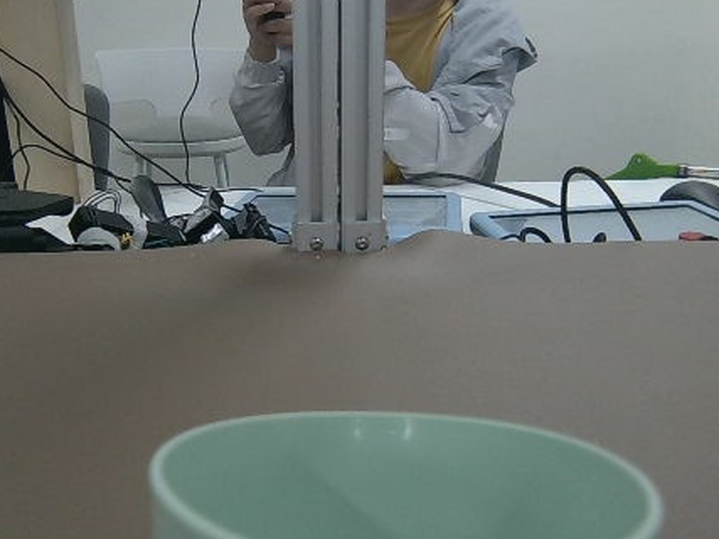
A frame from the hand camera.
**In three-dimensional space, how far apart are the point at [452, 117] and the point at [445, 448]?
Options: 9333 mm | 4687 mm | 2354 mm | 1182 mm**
1182 mm

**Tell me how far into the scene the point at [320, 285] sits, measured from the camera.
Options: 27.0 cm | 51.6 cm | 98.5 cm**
51.6 cm

